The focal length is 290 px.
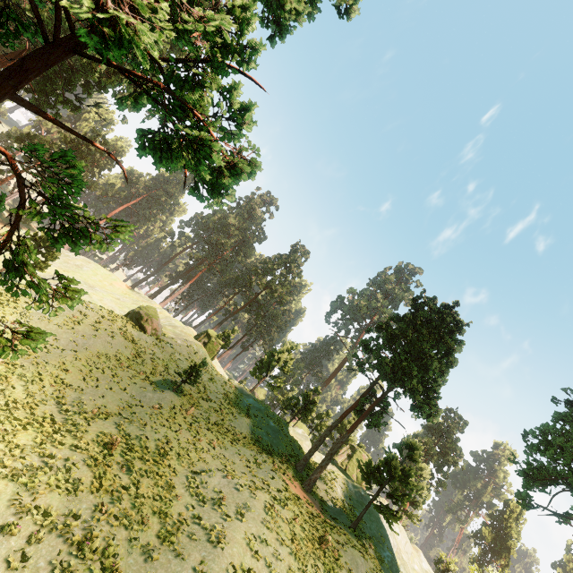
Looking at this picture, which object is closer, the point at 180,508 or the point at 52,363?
the point at 180,508

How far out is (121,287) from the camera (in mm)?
58438

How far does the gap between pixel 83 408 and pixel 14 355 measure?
1602 centimetres

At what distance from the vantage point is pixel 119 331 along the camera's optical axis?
2822 centimetres

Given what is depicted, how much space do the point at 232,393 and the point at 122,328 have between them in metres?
13.9

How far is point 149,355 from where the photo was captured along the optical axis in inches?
1151

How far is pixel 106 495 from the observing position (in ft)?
40.7

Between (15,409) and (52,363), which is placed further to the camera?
(52,363)

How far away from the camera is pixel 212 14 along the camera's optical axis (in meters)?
4.16

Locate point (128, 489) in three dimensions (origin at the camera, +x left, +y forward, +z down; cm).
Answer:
(736, 1335, 945)

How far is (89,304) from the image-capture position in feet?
91.6

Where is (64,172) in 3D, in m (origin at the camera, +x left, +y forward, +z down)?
(4.59, 5.91, -2.36)

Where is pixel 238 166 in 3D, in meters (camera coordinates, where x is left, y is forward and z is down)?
(1.21, 7.23, -3.01)

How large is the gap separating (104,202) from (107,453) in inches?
2641

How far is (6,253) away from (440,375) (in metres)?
59.6

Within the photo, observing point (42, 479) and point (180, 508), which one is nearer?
point (42, 479)

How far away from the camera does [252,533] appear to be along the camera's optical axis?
1438cm

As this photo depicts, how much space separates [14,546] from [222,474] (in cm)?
1054

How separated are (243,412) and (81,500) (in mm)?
20487

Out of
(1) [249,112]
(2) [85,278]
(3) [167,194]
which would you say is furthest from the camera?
(3) [167,194]

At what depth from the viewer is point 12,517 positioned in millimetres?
9711

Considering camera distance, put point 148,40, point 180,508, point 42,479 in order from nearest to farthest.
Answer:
point 148,40 < point 42,479 < point 180,508

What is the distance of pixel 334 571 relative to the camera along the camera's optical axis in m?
16.4
